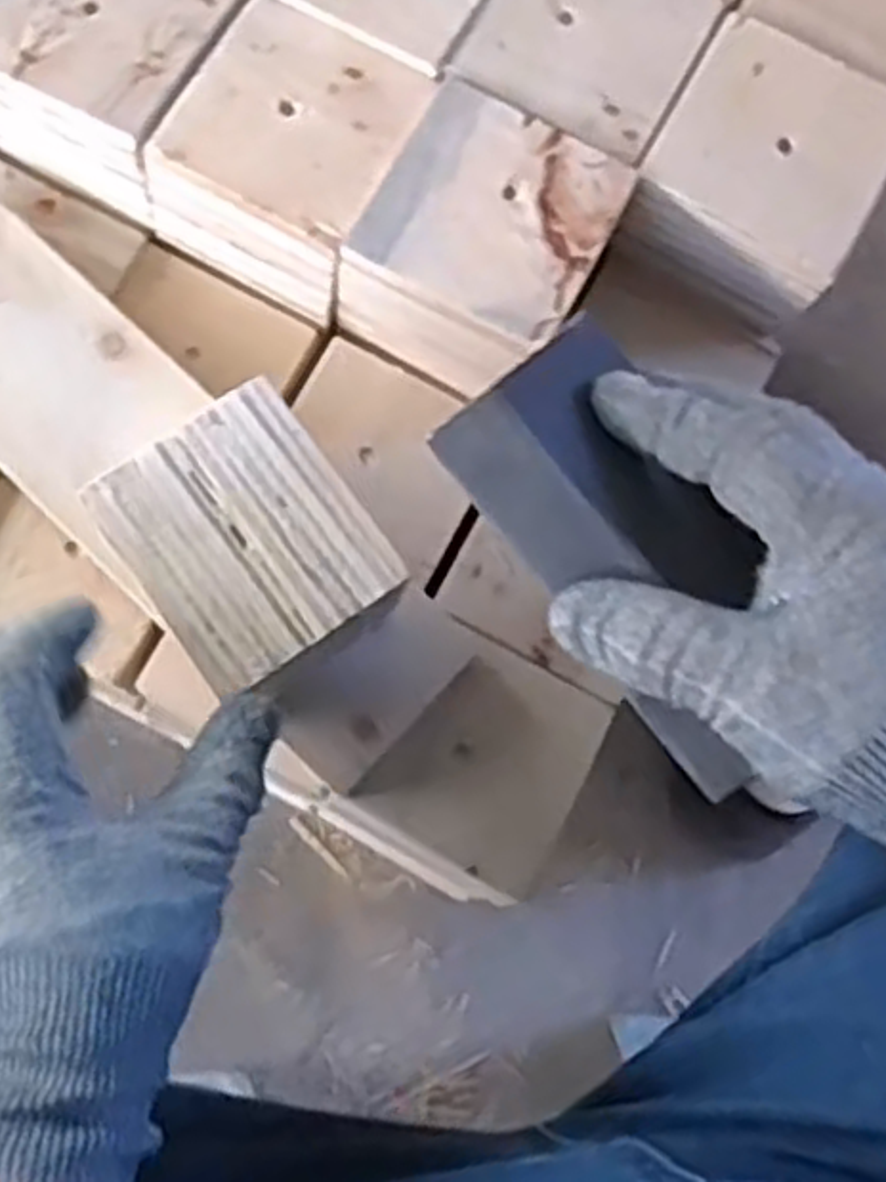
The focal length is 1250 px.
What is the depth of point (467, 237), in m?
0.502
